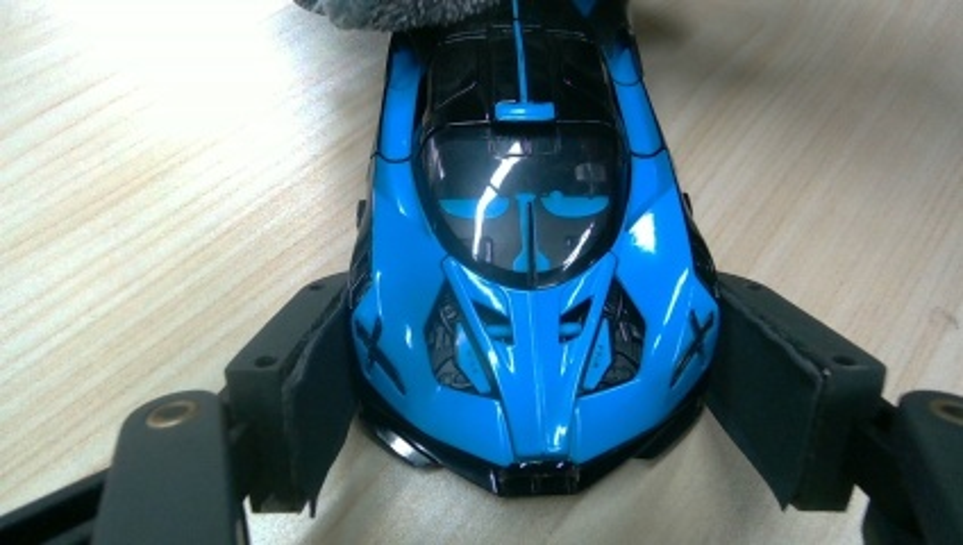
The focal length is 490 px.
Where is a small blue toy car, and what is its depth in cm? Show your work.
Location: (532, 307)
Opposite edges: (351, 268), (696, 230)
Size in pixels = √((696 - 351)² + (268 - 230)²) = 347 px
Actual size ≈ 6.0 cm
Distance from the camera = focal length · actual size / size in pixels = 490 · 6.0 / 347 = 8.5 cm
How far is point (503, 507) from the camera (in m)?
0.093
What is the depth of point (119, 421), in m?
0.101
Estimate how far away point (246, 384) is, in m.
0.062
